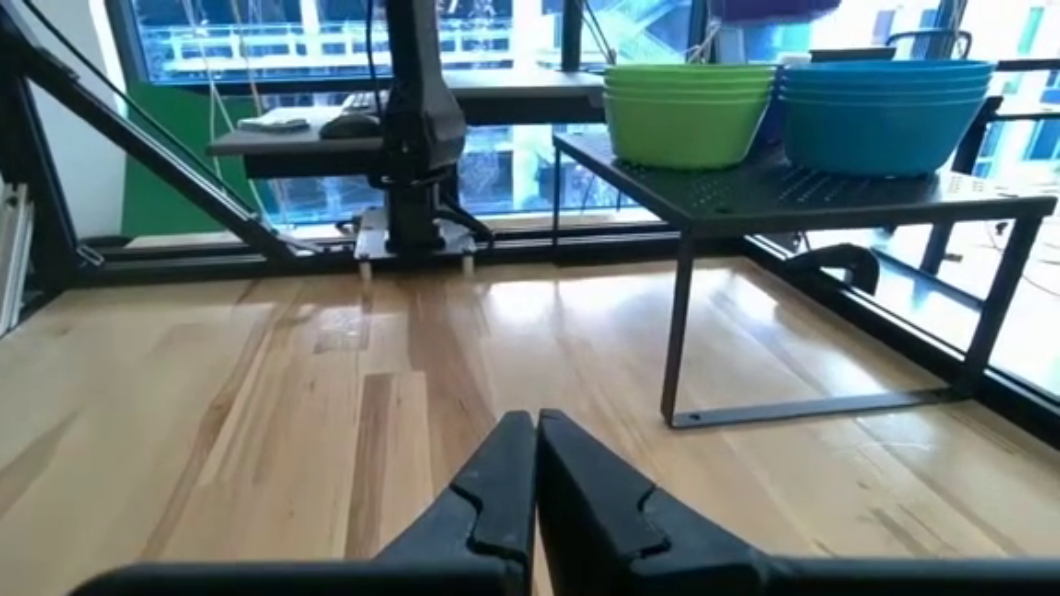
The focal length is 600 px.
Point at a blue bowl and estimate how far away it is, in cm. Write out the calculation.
Location: (849, 138)
Endpoints: (882, 103), (882, 175)
Apparent span = 175 − 103 = 72 px
Physical span ≈ 4.4 cm
Depth = focal length × physical span / apparent span = 600 × 4.4 / 72 = 36.7 cm
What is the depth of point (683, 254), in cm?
33.2
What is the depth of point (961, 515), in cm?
30.3
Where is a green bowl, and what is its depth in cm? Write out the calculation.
Location: (668, 135)
Endpoints: (609, 132), (753, 134)
Apparent span = √((753 − 609)² + (134 − 132)²) = 144 px
Physical span ≈ 10.1 cm
Depth = focal length × physical span / apparent span = 600 × 10.1 / 144 = 42.1 cm
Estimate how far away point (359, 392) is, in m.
0.425
